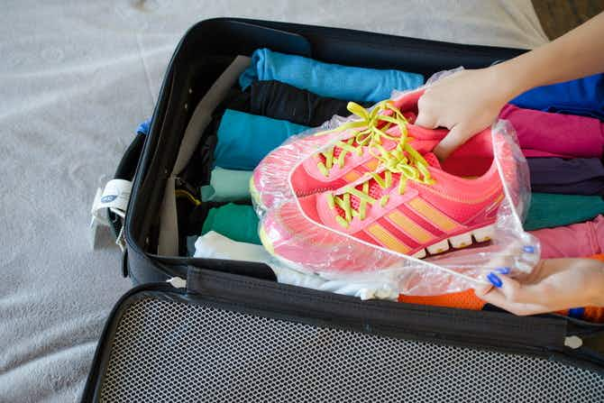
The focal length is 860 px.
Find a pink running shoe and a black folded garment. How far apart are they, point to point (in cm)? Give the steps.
Pink running shoe: pixel (389, 214), depth ≈ 86.8 cm
Black folded garment: pixel (287, 104), depth ≈ 99.3 cm
Gap in the image plane ≈ 16.4 cm
Depth gap = 99.3 - 86.8 = 12.5 cm
Distance = √(gap in the image plane² + depth gap²) = √(16.4² + 12.5²) = 20.6 cm
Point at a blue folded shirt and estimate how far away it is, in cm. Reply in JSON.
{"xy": [327, 77], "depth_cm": 102.4}
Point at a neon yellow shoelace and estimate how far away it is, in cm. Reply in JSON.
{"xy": [390, 166], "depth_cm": 87.3}
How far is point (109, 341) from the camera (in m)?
0.801
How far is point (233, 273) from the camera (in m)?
0.809
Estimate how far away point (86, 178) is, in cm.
103.2
